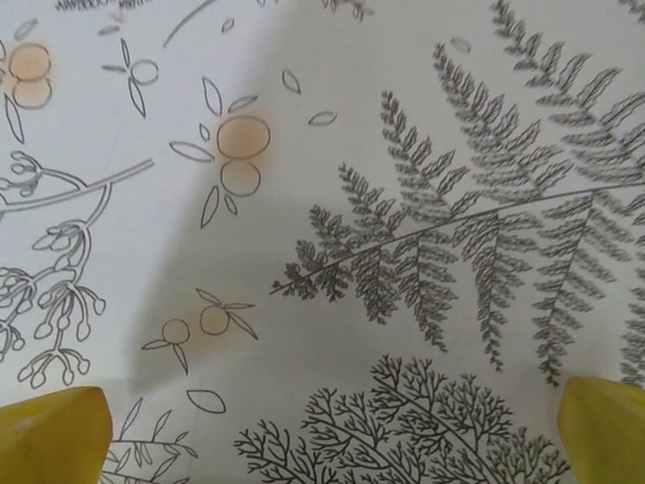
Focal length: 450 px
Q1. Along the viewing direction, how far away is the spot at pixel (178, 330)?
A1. 10.3 cm

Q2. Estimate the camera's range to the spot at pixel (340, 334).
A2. 10.2 cm

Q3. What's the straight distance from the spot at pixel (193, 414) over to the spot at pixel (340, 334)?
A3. 3.7 cm

